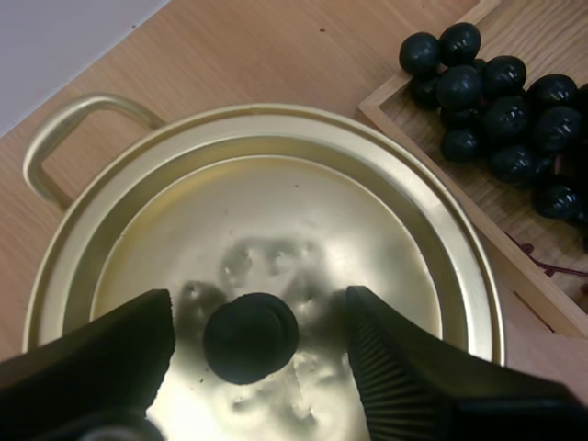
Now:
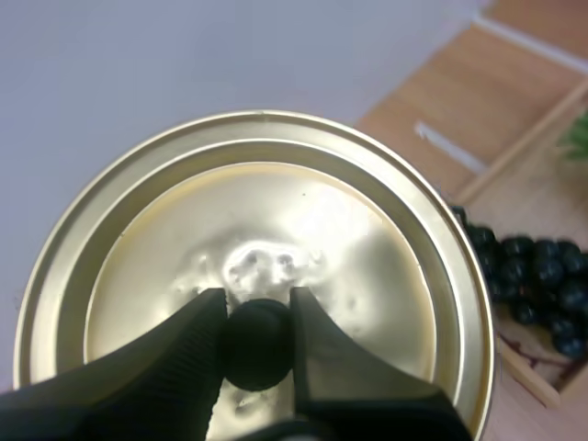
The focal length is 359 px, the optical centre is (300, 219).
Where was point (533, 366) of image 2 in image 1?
[549, 274]
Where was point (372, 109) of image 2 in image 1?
out of view
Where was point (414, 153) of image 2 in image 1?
out of view
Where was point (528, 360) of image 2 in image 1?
[542, 268]
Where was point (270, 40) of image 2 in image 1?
out of view
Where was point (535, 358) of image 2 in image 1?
[550, 267]
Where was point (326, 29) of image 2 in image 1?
out of view
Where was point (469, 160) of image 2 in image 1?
out of view
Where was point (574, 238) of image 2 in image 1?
out of view
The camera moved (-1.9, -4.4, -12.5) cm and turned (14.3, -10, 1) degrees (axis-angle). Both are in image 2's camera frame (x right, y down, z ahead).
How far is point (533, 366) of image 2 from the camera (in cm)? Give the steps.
In image 1: (549, 274)
Lens distortion: small
Without the rotation = (549, 274) rotated by (-14.3, 10, -1) degrees = (685, 383)
Disparity in x = 685 - 533 = 152 px
Pixels from centre = 685 - 300 = 385 px
Depth = (focal length × move right - pixels from centre × move ahead) / disparity = (359 × (-1.9) - 385 × (-12.5)) / 152 = (-682.1 - (-4812.5)) / 152 = 4130.4 / 152 = 27.2 cm
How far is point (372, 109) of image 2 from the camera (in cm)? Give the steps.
In image 1: out of view, so can't triangulate
Depth by eye ≈ 42.0 cm
